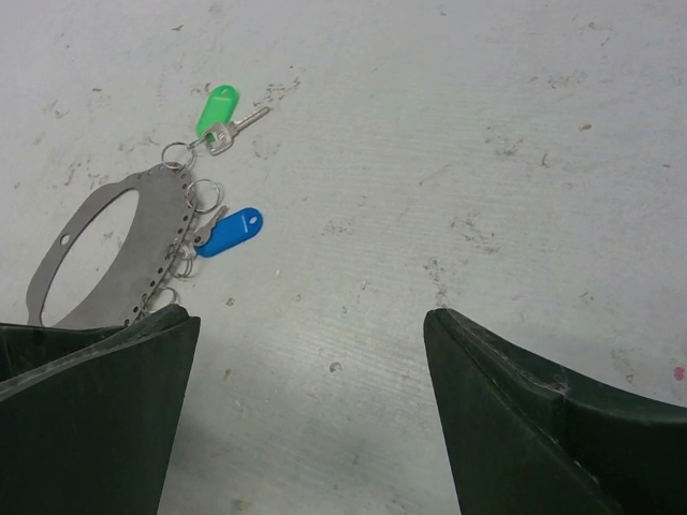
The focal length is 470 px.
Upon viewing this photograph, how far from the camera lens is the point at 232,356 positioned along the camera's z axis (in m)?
0.260

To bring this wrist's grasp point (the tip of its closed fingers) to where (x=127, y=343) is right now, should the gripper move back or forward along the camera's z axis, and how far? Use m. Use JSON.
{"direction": "back", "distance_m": 0.047}

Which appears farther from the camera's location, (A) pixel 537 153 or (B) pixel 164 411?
(A) pixel 537 153

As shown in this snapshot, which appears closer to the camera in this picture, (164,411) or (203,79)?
(164,411)

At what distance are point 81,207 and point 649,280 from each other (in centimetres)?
37.0

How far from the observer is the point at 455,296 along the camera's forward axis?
9.34 inches

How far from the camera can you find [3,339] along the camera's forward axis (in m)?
0.165

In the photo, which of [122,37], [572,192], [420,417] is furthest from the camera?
[122,37]

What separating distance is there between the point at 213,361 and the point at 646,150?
25.4 cm

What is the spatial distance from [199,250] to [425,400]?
0.167 m

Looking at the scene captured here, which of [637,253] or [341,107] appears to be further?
[341,107]

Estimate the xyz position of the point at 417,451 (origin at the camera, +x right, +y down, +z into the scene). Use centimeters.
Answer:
(3.3, 8.8, 21.3)

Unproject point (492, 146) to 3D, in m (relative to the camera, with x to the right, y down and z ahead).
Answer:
(0.083, -0.063, 0.267)

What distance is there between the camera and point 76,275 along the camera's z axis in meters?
0.322

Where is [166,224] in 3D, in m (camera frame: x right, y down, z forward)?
(-0.122, -0.023, 0.314)

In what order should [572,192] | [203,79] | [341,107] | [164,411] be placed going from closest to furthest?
1. [164,411]
2. [572,192]
3. [341,107]
4. [203,79]

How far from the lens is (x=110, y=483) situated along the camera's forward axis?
88 millimetres

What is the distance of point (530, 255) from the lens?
23.5 cm

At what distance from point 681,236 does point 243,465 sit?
0.235 metres

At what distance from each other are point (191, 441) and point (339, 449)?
0.083m

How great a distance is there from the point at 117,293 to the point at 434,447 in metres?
0.222

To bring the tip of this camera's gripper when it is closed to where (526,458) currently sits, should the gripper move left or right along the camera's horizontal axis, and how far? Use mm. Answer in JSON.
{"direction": "right", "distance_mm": 42}

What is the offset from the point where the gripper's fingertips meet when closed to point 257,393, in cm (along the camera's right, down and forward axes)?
(-3.5, 5.4, 9.8)

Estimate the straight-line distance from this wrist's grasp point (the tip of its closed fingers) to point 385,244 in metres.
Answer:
0.120

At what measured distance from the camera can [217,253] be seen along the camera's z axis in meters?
0.292

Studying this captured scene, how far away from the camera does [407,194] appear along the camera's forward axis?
0.270 m

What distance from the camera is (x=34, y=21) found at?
0.503 m
